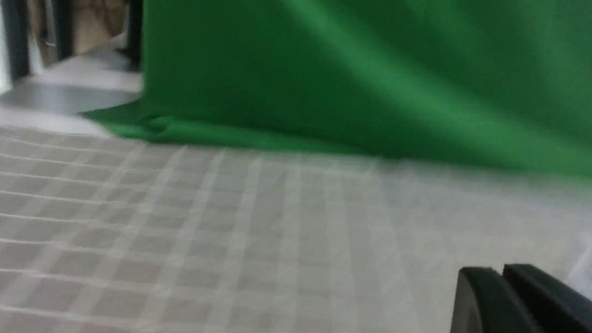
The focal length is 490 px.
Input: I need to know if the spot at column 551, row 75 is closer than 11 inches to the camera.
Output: nope
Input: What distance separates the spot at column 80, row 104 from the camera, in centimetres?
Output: About 70.8 centimetres from the camera.
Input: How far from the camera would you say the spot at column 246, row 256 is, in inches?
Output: Looks like 17.0 inches.
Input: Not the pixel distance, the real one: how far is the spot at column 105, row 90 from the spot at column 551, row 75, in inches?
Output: roughly 24.6 inches
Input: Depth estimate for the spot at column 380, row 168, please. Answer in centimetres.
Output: The depth is 62.9 centimetres.
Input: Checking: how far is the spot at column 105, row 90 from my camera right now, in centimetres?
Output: 76.9 centimetres from the camera.
